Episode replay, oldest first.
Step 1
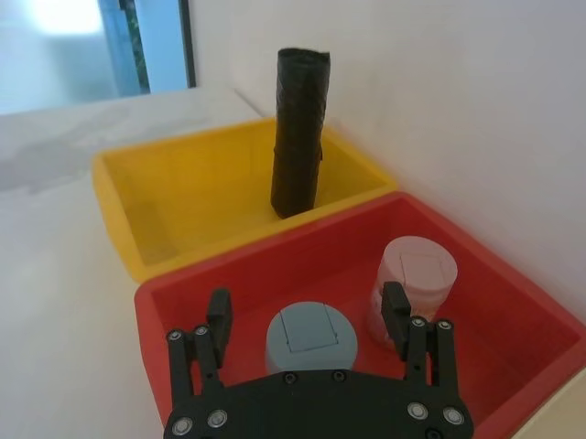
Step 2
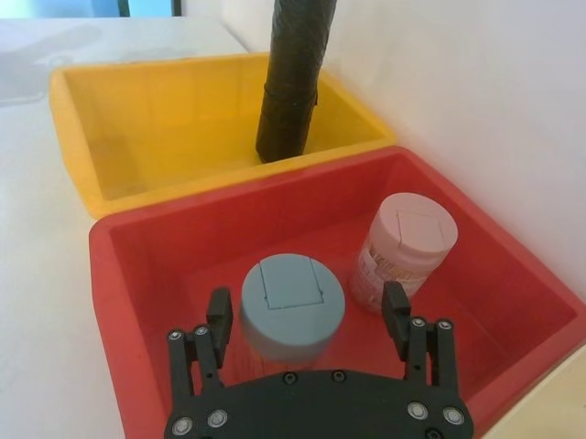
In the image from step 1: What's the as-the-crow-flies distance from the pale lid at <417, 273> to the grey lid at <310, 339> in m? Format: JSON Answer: {"result_m": 0.086}
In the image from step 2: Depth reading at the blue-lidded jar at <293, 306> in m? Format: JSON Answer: {"result_m": 0.166}
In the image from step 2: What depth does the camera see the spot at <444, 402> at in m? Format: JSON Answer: {"result_m": 0.104}
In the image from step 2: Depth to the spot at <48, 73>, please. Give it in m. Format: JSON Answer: {"result_m": 0.408}
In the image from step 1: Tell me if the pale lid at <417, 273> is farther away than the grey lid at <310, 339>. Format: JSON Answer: {"result": true}
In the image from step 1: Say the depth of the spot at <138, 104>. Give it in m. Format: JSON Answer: {"result_m": 0.581}
